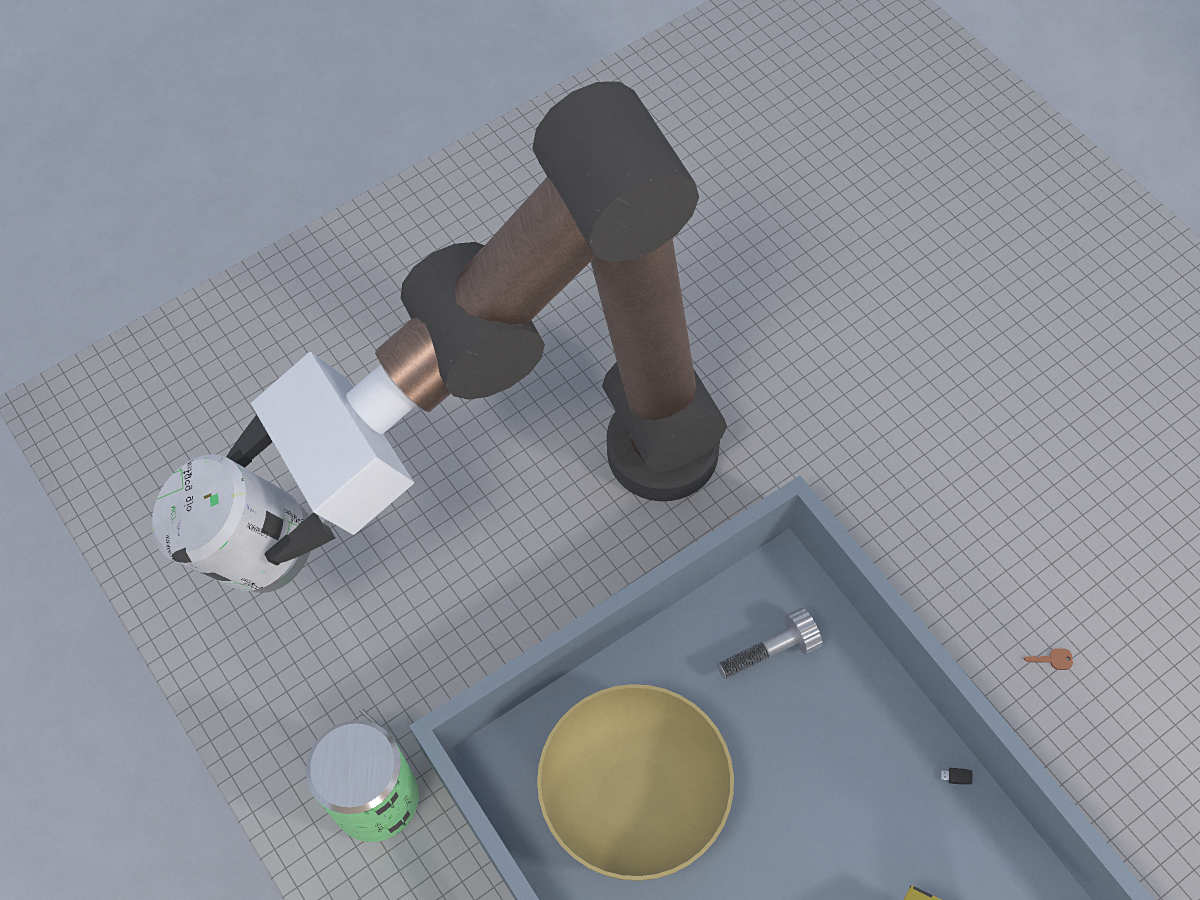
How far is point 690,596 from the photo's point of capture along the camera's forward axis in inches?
50.16

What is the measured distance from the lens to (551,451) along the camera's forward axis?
1349 mm

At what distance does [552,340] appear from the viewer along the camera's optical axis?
4.613 feet

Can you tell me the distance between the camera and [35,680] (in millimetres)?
1959

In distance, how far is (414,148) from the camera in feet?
7.781

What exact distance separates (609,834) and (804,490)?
33.8 centimetres

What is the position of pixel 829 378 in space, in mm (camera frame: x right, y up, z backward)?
(223, 70, -1378)

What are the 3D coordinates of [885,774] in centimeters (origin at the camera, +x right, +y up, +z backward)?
(24.1, -27.4, -119.5)

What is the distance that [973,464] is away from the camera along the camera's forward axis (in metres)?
1.331

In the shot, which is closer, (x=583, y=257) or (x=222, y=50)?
(x=583, y=257)

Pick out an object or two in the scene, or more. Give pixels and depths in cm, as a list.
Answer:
- key (1055,659): 123.8 cm
- can (362,780): 109.7 cm

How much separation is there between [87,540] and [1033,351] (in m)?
0.922

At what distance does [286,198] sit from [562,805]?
144.5 cm

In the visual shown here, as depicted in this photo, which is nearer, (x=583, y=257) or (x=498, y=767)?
(x=583, y=257)

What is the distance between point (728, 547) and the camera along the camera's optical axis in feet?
4.066

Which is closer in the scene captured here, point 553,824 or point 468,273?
point 468,273

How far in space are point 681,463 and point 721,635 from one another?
157 millimetres

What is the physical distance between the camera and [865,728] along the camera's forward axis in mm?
1214
